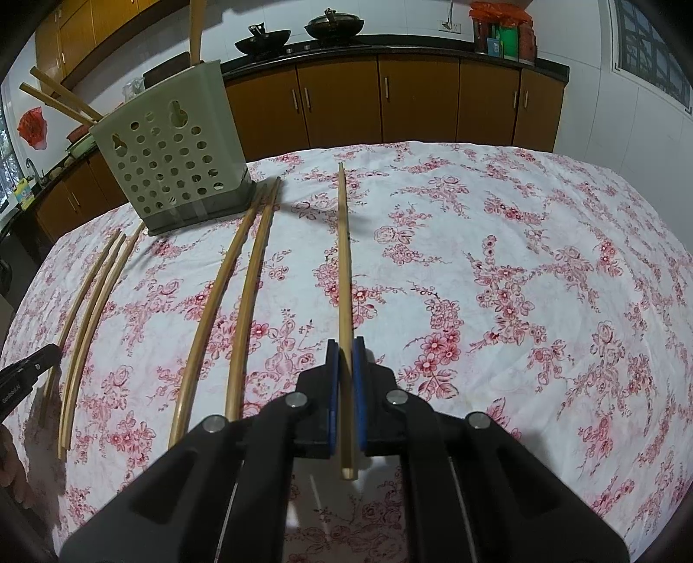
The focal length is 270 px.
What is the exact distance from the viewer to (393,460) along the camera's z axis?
96 mm

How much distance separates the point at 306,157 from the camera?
0.966 ft

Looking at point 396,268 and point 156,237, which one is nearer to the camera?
point 396,268

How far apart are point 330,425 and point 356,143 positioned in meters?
1.420

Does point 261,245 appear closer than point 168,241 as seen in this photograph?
Yes

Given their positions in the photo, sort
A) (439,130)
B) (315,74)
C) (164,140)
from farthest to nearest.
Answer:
(439,130)
(315,74)
(164,140)

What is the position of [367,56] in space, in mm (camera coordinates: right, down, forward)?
(108, -1048, 897)

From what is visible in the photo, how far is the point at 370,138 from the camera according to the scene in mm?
1246

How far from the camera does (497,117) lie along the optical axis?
109.2 cm

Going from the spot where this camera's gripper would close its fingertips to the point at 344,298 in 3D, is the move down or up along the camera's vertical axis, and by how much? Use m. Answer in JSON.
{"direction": "up", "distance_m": 0.027}

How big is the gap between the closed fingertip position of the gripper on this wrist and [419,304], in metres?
0.052

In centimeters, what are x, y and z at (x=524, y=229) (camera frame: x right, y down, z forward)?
(15.2, -4.5, 18.4)

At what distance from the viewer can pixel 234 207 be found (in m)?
0.233

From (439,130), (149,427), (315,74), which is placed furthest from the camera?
(439,130)

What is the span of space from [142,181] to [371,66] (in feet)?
4.019

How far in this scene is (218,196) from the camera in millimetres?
221

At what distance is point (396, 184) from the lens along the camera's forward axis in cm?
23.9

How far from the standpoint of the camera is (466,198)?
216mm

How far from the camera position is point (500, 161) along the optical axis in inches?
10.62

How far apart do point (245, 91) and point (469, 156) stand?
1.228 metres

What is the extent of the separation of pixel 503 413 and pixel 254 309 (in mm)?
152

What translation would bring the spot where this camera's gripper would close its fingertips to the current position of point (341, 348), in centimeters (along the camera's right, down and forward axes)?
(-0.3, -0.3, 0.2)

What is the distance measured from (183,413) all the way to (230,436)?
8.0 cm

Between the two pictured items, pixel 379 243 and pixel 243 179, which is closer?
pixel 379 243

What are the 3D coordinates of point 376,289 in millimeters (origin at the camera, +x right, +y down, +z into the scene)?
(19, 4, 159)

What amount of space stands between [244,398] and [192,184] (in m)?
0.193

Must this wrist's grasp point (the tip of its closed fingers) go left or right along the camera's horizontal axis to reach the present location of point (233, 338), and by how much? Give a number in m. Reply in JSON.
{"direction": "left", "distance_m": 0.067}
